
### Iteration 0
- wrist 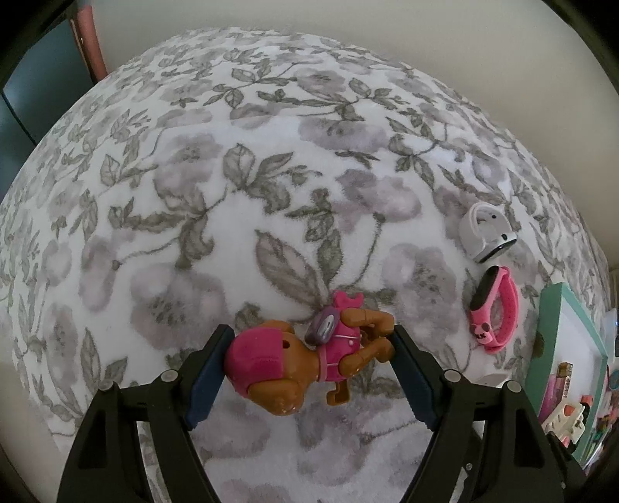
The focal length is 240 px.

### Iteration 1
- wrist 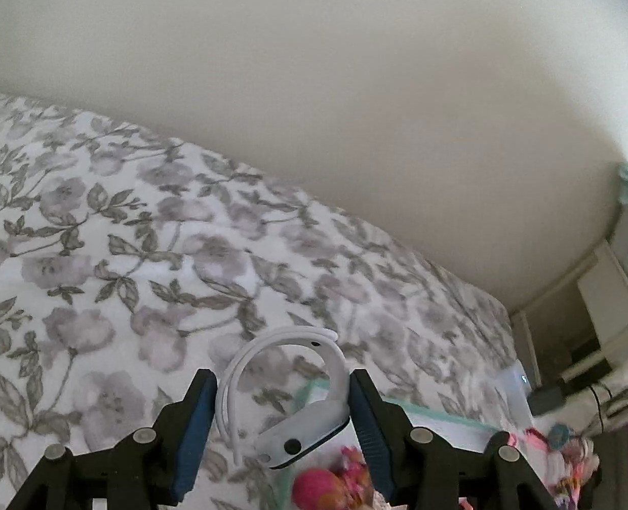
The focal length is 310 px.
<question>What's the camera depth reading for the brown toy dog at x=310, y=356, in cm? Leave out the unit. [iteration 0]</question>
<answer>9.7</answer>
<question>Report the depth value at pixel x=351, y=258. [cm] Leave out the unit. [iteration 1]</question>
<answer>41.1</answer>
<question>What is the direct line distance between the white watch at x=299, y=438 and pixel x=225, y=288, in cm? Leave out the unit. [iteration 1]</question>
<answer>22.0</answer>
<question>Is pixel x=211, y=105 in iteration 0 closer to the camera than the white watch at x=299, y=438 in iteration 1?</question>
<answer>no</answer>
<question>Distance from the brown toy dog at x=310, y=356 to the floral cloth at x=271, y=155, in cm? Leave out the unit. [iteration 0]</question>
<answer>14.4</answer>
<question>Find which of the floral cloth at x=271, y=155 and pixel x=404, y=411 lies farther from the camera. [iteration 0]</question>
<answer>floral cloth at x=271, y=155</answer>
